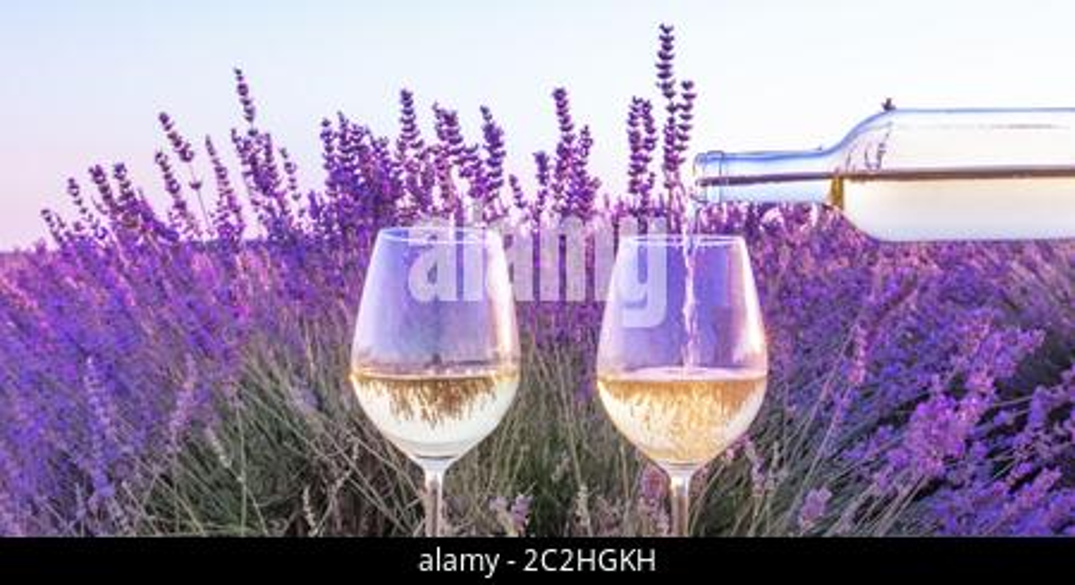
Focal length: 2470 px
Input: Which has more distance from the camera: the glass stem at [433, 497] or the bottle neck at [765, 177]?
Output: The bottle neck
Input: Is the spot at [1059, 189] out past 3 m from the camera?
Output: No
Input: Which sits in front relative to the camera, the spot at [987, 125] or the white wine at [684, 409]?
Output: The white wine at [684, 409]
Input: Along the viewing direction, how far away is the spot at [572, 149]? Roughly is fine.
Output: 1.6 m
Input: Under 0.6 m from the camera, the spot at [791, 177]?
Output: No
